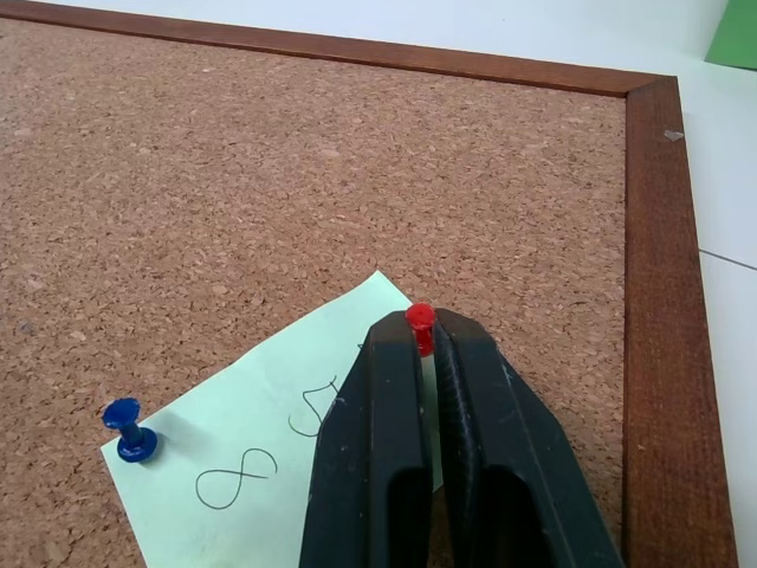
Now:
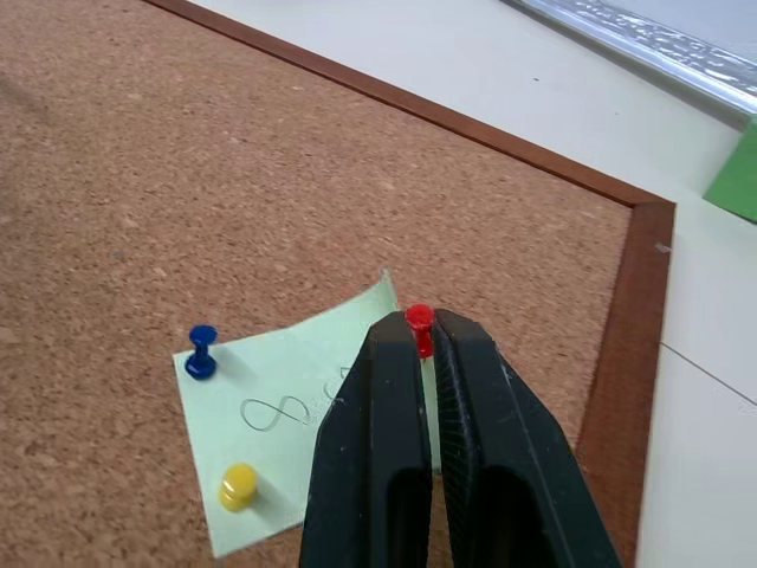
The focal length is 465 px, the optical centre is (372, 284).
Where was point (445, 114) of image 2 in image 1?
[382, 49]
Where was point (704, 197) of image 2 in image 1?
[706, 59]
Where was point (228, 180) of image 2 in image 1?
[144, 200]
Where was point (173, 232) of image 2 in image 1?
[87, 282]
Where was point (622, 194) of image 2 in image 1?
[610, 84]
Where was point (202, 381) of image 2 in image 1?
[143, 464]
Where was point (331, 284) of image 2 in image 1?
[284, 293]
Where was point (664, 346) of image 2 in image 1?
[703, 253]
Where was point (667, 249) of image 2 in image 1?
[679, 134]
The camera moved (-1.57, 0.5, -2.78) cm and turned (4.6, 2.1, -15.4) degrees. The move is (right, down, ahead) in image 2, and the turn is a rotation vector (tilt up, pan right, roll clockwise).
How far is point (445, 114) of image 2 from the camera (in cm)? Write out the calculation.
In image 1: (382, 49)
Lens distortion: small
With the camera's turn undone = (382, 49) rotated by (-4.6, -2.1, 15.4) degrees = (420, 103)
Shift in x = 420 − 445 = -25 px
Pixels from centre = 420 − 372 = 48 px
Depth = (focal length × move right − pixels from centre × move ahead) / shift = (465 × (-1.57) − 48 × (-2.78)) / (-25) = (-730.05 − (-133.44)) / (-25) = -596.61 / (-25) = 23.9 cm
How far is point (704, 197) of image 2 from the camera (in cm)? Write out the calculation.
In image 1: (706, 59)
Lens distortion: small
With the camera's turn undone = (706, 59) rotated by (-4.6, -2.1, 15.4) degrees = (713, 196)
Shift in x = 713 − 704 = 9 px, too small to triangulate
Estimated depth ≈ 24.6 cm
